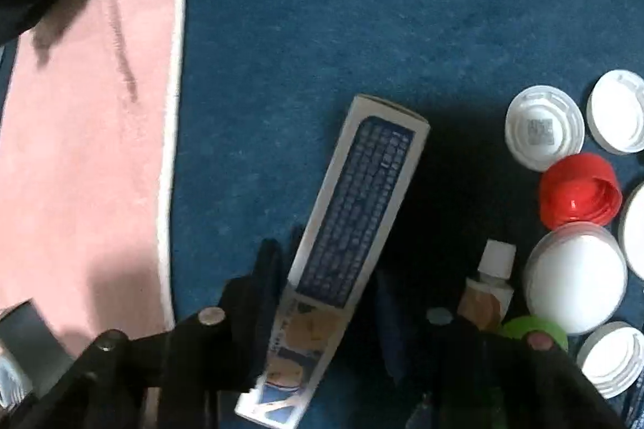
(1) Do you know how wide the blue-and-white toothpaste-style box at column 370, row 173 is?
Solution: approximately 26 mm
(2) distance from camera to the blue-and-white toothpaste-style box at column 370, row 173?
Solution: approximately 105 mm
